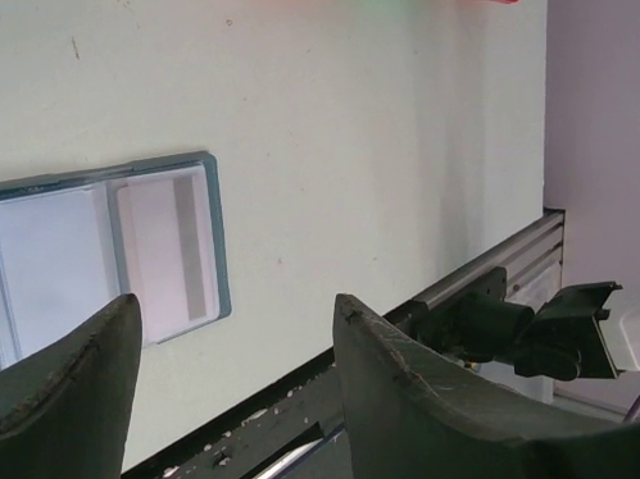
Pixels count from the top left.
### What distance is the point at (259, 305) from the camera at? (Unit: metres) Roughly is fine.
0.38 metres

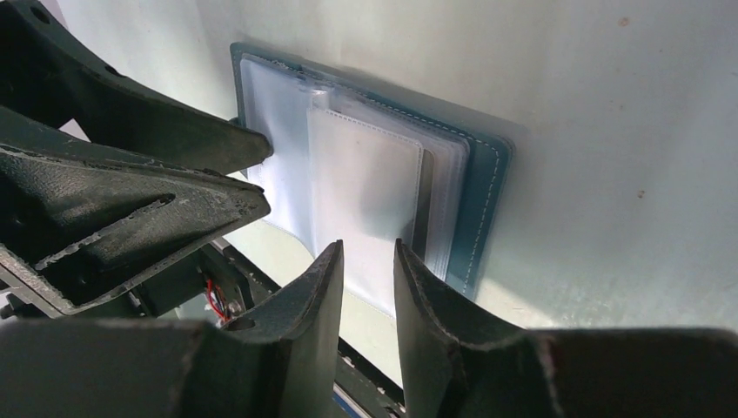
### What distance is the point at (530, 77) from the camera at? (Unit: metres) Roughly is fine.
0.10 metres

